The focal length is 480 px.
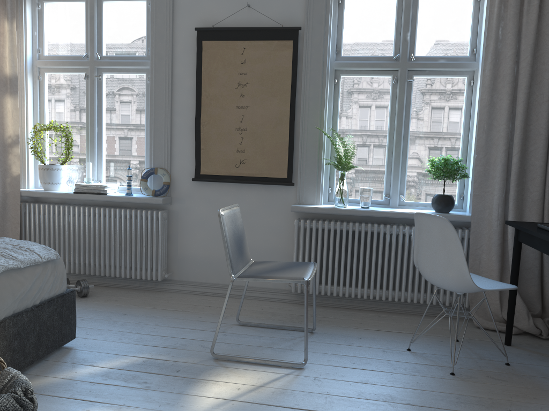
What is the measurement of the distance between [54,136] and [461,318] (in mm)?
3513

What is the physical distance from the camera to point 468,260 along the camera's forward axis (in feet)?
10.8

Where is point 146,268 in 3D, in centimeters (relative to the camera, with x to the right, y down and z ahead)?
(-100, 43, 370)

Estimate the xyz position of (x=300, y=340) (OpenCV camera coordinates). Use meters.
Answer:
(0.16, 0.76, 2.85)

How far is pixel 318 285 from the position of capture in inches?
136

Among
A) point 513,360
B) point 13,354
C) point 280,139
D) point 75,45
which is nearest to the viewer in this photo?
point 13,354

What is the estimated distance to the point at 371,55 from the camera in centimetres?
348

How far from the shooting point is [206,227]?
370 centimetres

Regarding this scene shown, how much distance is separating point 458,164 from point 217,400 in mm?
2189

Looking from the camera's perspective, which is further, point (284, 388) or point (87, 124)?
point (87, 124)

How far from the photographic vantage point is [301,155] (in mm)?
3495

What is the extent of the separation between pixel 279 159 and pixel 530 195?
1.69 meters

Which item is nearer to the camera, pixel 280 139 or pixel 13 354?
pixel 13 354

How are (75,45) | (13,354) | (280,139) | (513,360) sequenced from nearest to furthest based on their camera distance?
(13,354), (513,360), (280,139), (75,45)

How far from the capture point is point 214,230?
12.1 feet

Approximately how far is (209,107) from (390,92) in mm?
1339

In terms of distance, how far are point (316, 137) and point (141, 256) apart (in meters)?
1.62

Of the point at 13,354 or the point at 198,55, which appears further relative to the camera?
the point at 198,55

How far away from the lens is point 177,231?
12.3 ft

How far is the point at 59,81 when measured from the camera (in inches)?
154

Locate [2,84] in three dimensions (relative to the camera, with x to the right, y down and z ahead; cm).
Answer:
(-208, -99, 363)

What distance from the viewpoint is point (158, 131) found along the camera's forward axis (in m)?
3.67

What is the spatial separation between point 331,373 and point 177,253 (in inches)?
70.5
